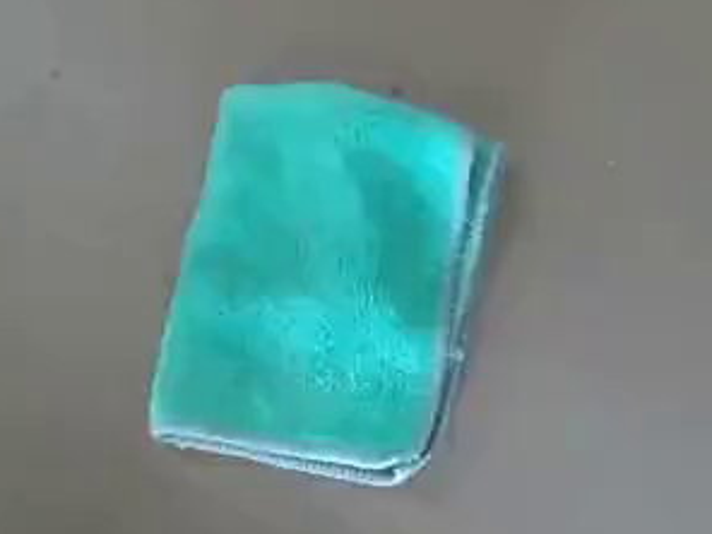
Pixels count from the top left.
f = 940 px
Query: From this photo, how wide is the green cloth? Reply in plain English.
Result: The width across the green cloth works out to 11 centimeters.
Query: I want to know how far the green cloth is from the camera. Reply in plain English.
Result: In camera coordinates, the green cloth has a depth of 35 centimeters.
